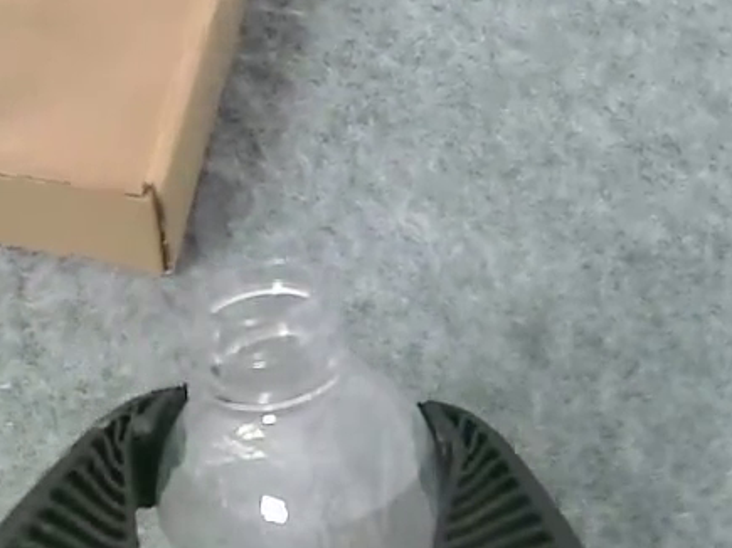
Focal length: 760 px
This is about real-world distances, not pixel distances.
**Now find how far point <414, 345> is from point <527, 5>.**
Looks like 141 mm.

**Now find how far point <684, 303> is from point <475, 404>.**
Looks like 79 mm.

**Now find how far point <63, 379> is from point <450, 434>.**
Looks like 135 mm.

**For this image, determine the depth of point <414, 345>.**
Somewhere near 232 mm.

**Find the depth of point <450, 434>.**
Around 120 mm.

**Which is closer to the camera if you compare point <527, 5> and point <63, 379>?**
Point <63, 379> is closest.

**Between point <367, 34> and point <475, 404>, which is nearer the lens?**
Point <475, 404>, by the look of it.

